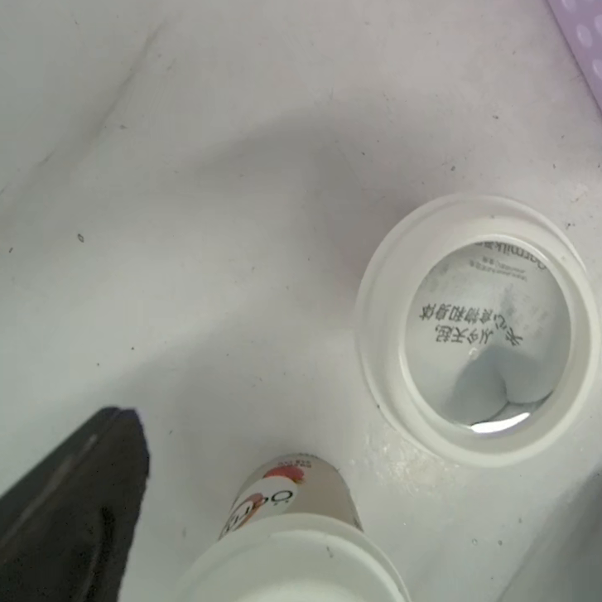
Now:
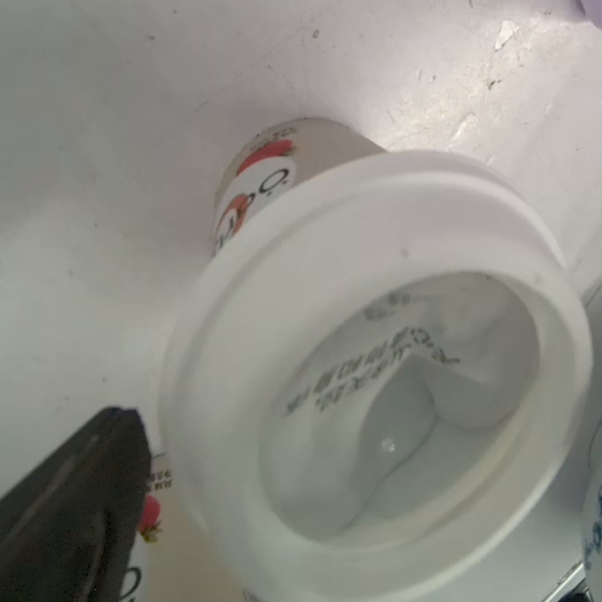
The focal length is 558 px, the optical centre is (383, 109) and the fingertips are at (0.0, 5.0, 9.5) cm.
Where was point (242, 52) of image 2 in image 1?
[409, 171]
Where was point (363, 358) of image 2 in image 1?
[464, 313]
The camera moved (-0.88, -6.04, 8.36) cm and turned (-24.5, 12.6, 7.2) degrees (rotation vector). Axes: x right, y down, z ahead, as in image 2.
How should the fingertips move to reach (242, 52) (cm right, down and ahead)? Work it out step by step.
Match in image 1: (409, 171)
Lens distortion: small, but non-square pixels can throw off triangulation
Depth by eye ≈ 13.4 cm
Right of the camera = (x - centre x) × depth / focal length = (242 - 383) × 13.4 / 558 = -3.4 cm
Down from the camera = (y - centre y) × depth / focal length = (52 - 109) × 13.4 / 558 = -1.4 cm
From the fingertips = (right, down, depth) - fingertips = (-3.4, -1.4, 13.4) - (0.0, 5.0, 9.5) = (-3.4, -6.4, 3.9) cm
Would closing now pinch that exact spot? no
